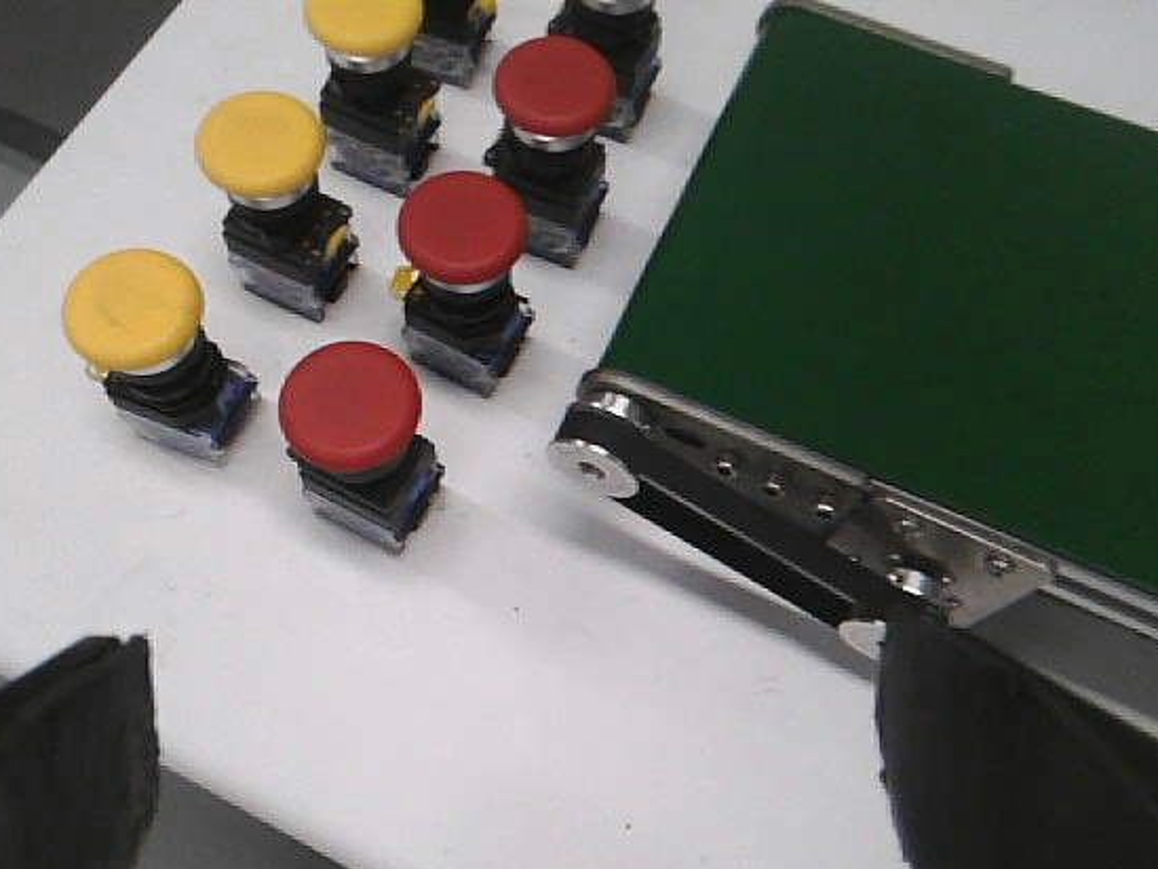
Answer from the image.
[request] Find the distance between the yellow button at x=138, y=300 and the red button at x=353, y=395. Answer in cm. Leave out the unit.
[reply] 6.6
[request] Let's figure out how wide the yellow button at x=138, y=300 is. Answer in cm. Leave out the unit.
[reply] 3.6
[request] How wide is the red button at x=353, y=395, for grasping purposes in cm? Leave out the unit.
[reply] 3.7
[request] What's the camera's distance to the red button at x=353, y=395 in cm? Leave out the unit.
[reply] 27.3
